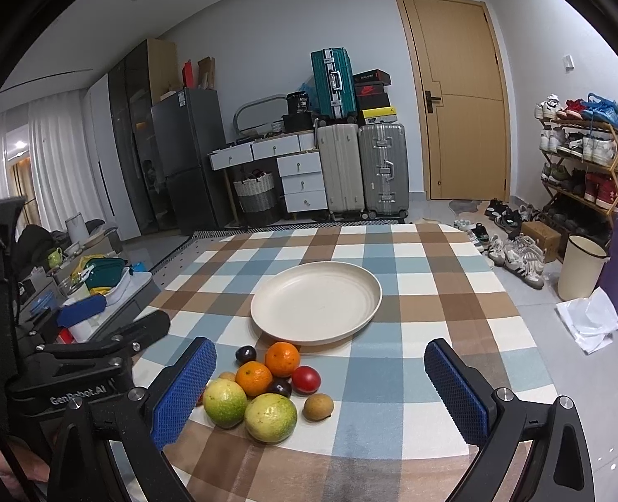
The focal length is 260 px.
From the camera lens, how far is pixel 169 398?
2.57 inches

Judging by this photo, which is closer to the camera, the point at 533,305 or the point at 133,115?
the point at 533,305

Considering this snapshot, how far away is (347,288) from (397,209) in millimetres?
1612

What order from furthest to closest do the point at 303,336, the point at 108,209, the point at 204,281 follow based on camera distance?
the point at 108,209 → the point at 204,281 → the point at 303,336

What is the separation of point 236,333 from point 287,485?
24.0 cm

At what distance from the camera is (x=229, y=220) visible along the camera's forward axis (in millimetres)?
2430

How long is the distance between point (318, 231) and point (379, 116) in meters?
1.499

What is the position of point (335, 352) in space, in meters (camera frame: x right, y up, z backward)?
(0.033, -0.126, -0.296)

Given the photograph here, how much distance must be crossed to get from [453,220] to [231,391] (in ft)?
6.316

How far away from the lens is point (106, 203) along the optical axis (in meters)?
2.622

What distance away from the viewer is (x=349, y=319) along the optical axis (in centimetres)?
34.2

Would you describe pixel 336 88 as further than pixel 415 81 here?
No

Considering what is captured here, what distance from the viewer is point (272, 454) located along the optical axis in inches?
7.19

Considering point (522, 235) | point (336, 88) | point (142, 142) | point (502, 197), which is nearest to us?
point (522, 235)

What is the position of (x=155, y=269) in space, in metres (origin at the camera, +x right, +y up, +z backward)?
(-1.268, -0.131, -1.815)

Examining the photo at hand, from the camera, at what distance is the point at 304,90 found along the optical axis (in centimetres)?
176.3

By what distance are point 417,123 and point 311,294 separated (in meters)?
2.182

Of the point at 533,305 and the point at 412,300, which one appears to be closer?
the point at 412,300

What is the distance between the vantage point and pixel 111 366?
3.21 inches

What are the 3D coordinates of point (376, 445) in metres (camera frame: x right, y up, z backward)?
(0.061, -0.177, -0.177)

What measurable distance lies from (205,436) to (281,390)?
10.5cm

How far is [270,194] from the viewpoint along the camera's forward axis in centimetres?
214.6

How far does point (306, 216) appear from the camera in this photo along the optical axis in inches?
84.51
